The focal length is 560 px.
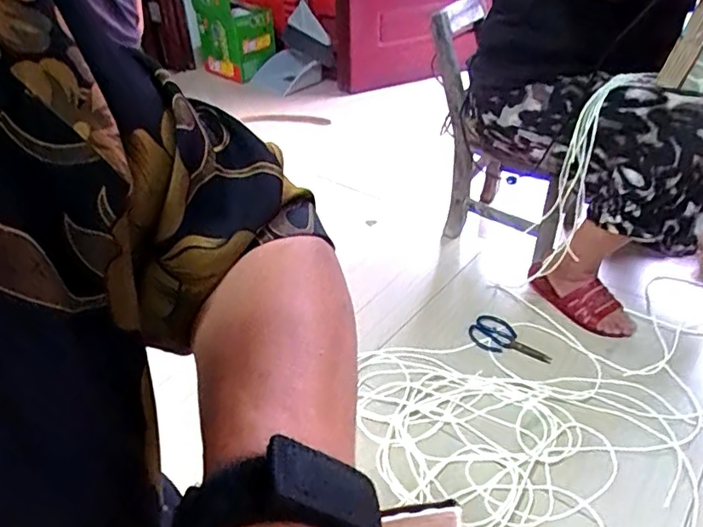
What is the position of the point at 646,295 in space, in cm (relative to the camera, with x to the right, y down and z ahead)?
(68.5, 7.4, 131.0)

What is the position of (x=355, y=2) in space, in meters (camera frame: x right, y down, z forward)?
(0.015, -1.002, 2.167)

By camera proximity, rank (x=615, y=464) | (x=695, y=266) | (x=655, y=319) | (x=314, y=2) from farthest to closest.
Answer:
(x=314, y=2) > (x=695, y=266) > (x=655, y=319) > (x=615, y=464)

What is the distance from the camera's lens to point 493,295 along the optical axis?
1.337 m

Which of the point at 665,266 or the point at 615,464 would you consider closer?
the point at 615,464

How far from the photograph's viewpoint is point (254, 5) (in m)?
2.486

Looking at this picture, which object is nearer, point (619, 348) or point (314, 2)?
point (619, 348)

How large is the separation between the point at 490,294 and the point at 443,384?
0.332m

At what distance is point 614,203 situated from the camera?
3.394 ft

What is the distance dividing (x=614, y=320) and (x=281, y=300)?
1147 mm

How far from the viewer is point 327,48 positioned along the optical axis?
2.379 meters

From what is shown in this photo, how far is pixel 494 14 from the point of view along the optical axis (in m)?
1.294

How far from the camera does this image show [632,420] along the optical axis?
1.038m

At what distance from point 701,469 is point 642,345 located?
28.8 centimetres

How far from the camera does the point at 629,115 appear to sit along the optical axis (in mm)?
1013

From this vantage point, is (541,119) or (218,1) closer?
(541,119)

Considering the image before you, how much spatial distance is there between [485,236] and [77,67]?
53.08 inches

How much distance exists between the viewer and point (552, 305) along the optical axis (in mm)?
1266

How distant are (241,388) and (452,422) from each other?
0.901m

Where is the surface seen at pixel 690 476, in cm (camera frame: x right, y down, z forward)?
(56.8, 35.7, 94.5)

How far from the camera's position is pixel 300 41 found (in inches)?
96.09

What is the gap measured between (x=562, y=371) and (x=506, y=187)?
0.484m

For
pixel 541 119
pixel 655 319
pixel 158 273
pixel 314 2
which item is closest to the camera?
pixel 158 273
